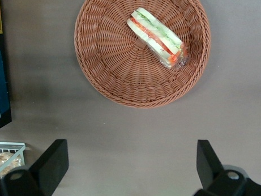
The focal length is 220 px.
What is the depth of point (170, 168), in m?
0.603
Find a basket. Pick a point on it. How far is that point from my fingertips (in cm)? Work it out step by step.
Where the fingertips would meet: at (134, 143), depth: about 16.3 cm
Basket: at (110, 59), depth: about 52.7 cm
Forward = object depth - fingertip depth = 52.7 - 16.3 = 36.4 cm
Right of the fingertips: about -8.4 cm
Down from the fingertips: about -8.5 cm
Straight-line distance = sqrt(forward^2 + right^2 + down^2) = sqrt(36.4^2 + (-8.4)^2 + (-8.5)^2) = 38.3 cm
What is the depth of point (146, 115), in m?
0.570
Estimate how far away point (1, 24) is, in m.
0.517
